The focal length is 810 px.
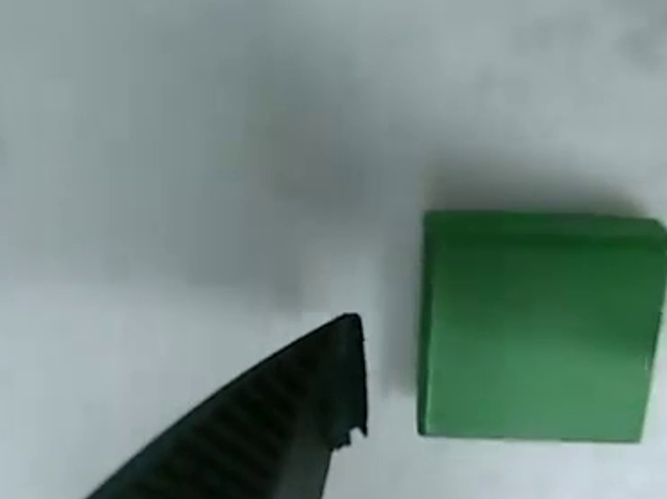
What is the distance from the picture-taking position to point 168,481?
9.2 centimetres

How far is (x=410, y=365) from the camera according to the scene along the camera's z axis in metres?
0.131

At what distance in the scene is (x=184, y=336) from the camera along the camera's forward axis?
13.2cm

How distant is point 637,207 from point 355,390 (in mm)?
50

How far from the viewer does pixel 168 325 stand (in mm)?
132

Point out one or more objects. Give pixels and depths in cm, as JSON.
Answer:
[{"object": "green square", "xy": [540, 323], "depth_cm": 11.6}]

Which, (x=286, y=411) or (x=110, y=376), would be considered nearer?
(x=286, y=411)

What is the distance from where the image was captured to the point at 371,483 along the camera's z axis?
0.466 feet

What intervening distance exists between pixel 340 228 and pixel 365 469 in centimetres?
4.5

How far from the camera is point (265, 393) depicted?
10.6cm

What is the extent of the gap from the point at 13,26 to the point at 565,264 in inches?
3.24

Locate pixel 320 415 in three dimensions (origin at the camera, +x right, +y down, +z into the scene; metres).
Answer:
(-0.002, 0.022, 0.110)

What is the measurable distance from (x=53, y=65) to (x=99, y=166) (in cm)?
1.5

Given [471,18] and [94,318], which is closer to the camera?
[471,18]

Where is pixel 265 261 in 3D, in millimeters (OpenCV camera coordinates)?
(-10, 2, 125)

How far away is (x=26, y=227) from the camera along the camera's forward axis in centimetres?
12.6

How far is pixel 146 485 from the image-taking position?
0.301 feet
